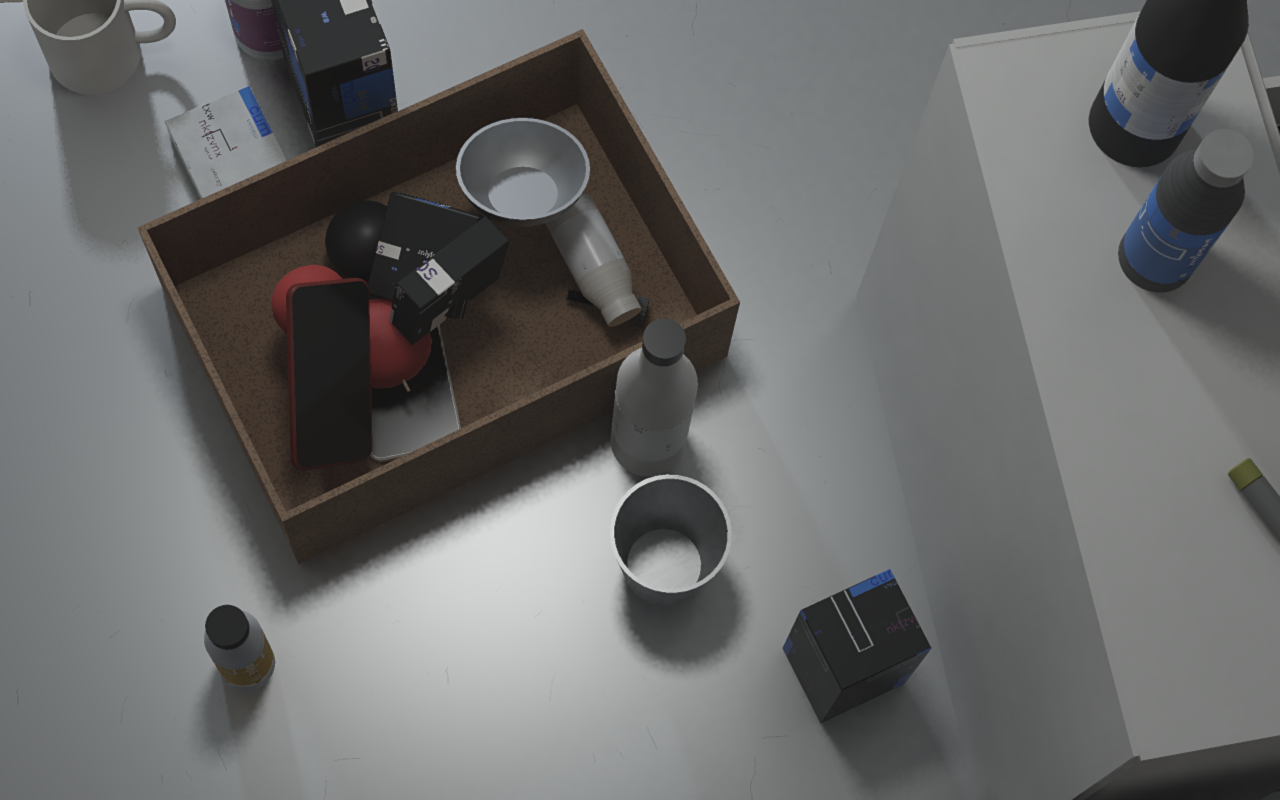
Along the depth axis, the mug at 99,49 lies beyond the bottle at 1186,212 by 0.52 m.
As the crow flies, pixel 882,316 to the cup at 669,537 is 0.24 m.
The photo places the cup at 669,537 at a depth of 1.75 m.
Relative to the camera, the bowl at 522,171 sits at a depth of 1.76 m.
